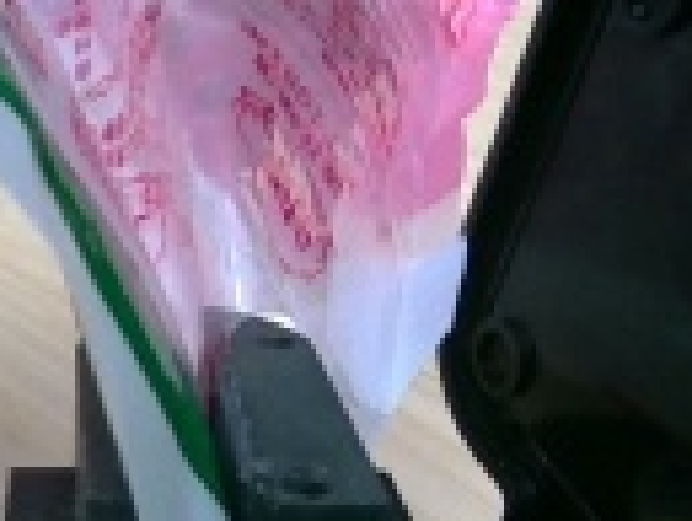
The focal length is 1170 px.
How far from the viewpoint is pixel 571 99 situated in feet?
0.467

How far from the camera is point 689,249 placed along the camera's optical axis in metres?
0.129

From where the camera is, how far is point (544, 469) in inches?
5.92

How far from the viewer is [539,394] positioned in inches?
5.98

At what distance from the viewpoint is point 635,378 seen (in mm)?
137

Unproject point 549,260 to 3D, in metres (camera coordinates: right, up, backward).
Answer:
(0.023, 0.000, -0.148)

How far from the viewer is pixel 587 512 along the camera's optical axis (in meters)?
0.145

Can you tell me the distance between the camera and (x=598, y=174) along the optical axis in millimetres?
140

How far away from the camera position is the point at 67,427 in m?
0.278

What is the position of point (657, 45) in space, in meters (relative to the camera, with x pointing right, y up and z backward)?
(0.030, 0.022, -0.130)

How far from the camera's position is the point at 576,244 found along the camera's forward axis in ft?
0.471
